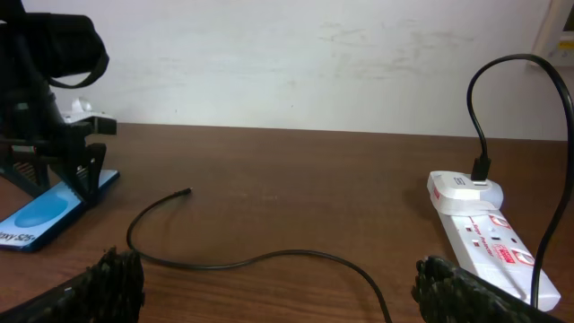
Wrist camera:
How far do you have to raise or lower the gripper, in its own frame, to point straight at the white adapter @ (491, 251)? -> down: 13.0 cm
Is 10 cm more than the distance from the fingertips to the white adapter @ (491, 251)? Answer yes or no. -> no
